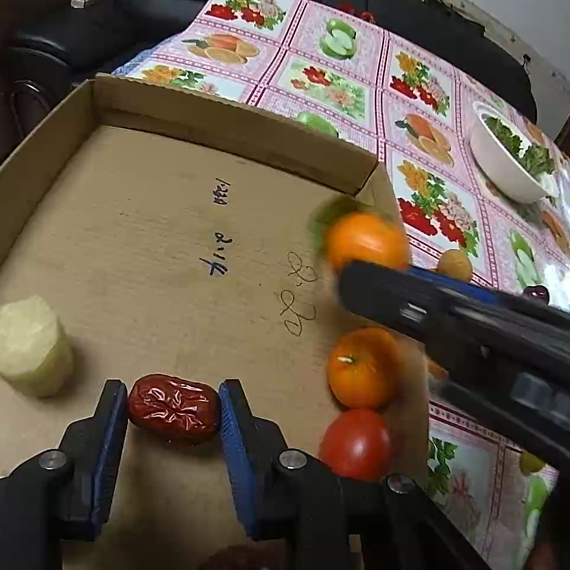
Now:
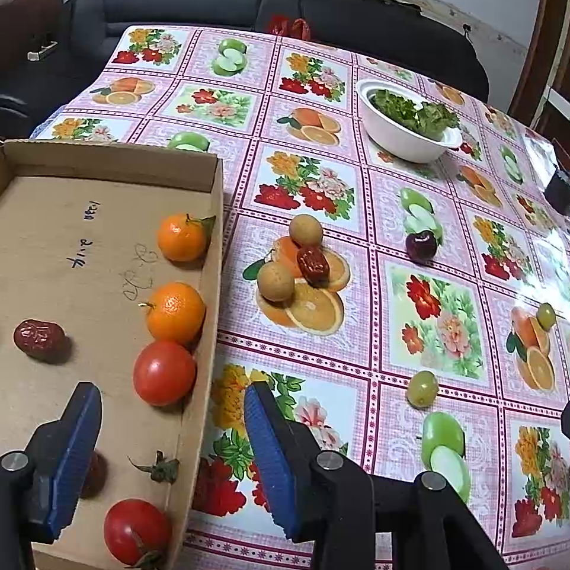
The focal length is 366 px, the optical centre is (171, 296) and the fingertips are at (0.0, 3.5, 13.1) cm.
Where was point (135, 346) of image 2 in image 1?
[307, 404]
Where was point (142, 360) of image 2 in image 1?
[339, 434]
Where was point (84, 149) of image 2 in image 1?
[210, 104]
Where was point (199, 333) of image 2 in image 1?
[395, 397]
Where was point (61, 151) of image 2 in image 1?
[179, 101]
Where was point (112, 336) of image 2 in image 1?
[278, 389]
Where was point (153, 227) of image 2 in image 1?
[305, 232]
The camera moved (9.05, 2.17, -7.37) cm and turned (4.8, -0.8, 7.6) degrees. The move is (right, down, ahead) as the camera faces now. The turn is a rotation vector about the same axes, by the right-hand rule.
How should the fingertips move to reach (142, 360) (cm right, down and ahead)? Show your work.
In image 1: (339, 434)
Lens distortion: too large to triangulate
Depth ≈ 18.7 cm
Right of the camera = (x - centre x) · depth / focal length = (142 - 171) · 18.7 / 366 = -1.5 cm
Down from the camera = (y - centre y) · depth / focal length = (360 - 296) · 18.7 / 366 = 3.3 cm
Offset = (right, down, depth) - fingertips = (-1.5, 3.3, 18.7) - (0.0, 3.5, 13.1) = (-1.5, -0.2, 5.6) cm
Between the fingers? no
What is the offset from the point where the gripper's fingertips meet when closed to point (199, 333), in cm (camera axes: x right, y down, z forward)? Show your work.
In image 1: (395, 397)
Lens distortion: too large to triangulate
Depth ≈ 20.8 cm
Right of the camera = (x - centre x) · depth / focal length = (199 - 171) · 20.8 / 366 = 1.6 cm
Down from the camera = (y - centre y) · depth / focal length = (333 - 296) · 20.8 / 366 = 2.1 cm
Offset = (right, down, depth) - fingertips = (1.6, 2.1, 20.8) - (0.0, 3.5, 13.1) = (1.6, -1.4, 7.7) cm
Between the fingers? no
